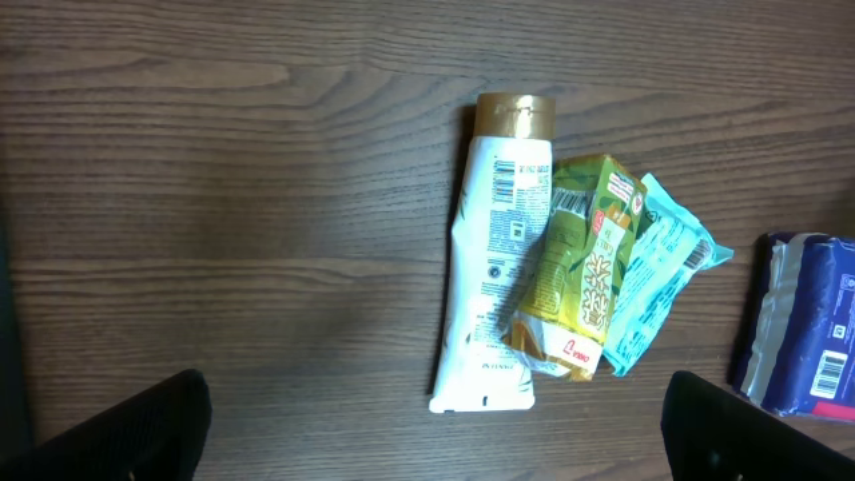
What's the straight-line gap from fingertip to the white barcode at column 502, row 167?
A) 79 mm B) 185 mm C) 121 mm
=> B) 185 mm
Would the gripper have to move left or right to meet the teal packet?
A) left B) right
=> B) right
Looking at this photo, what's the depth of the teal packet?
A) 138 mm B) 65 mm C) 293 mm
=> C) 293 mm
